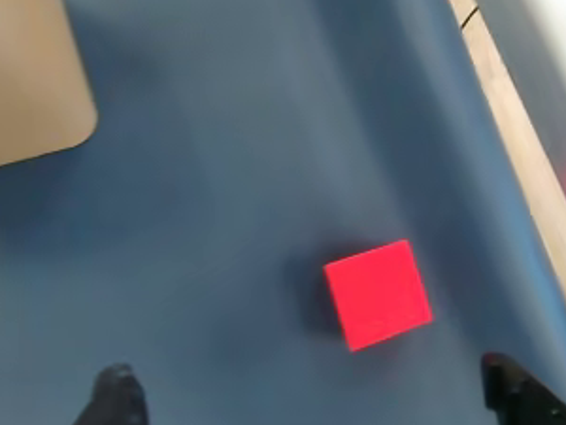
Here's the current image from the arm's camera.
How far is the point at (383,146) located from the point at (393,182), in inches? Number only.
0.7

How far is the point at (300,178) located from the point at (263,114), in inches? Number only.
1.3

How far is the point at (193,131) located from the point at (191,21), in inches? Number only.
1.9

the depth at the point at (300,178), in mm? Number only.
209

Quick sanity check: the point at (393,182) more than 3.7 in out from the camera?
yep

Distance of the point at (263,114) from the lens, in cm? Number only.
21.1

